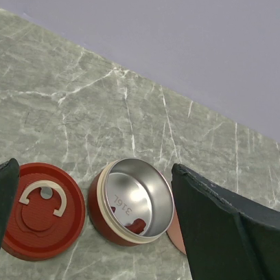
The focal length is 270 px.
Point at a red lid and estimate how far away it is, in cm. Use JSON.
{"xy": [42, 210], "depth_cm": 32.2}
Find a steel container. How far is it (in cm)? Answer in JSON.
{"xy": [132, 201], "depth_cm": 39.8}
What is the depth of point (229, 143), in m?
0.624
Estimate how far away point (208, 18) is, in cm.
48.7
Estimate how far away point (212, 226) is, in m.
0.092
